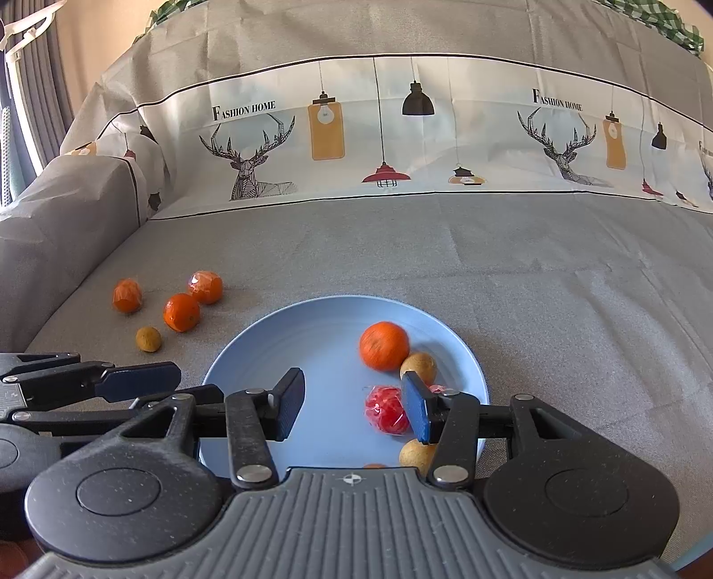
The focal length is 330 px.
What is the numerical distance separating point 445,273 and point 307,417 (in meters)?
0.204

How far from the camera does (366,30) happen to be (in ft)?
1.486

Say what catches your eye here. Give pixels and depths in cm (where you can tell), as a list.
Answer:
- armrest (53,214)
- light blue plate (268,333): 26.6 cm
- red wrapped fruit (386,410): 19.6 cm

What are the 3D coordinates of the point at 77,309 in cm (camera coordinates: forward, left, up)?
(32.2, 35.8, -1.3)

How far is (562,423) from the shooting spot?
7.1 centimetres

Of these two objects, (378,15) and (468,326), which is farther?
(378,15)

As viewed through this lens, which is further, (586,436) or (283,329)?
(283,329)

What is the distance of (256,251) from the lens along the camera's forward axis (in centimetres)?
40.6

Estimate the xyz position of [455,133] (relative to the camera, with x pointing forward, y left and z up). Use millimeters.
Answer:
(528, -183, 298)

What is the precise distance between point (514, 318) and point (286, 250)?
270 millimetres

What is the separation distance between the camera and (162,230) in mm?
484

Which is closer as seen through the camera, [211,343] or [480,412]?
[480,412]

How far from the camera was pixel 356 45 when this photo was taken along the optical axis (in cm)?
46.8

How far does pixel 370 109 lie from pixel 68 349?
0.586 meters

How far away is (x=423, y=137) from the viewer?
1.761ft

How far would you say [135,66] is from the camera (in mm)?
454

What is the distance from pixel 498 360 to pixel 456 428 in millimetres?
194

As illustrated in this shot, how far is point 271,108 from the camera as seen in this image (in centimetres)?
53.1
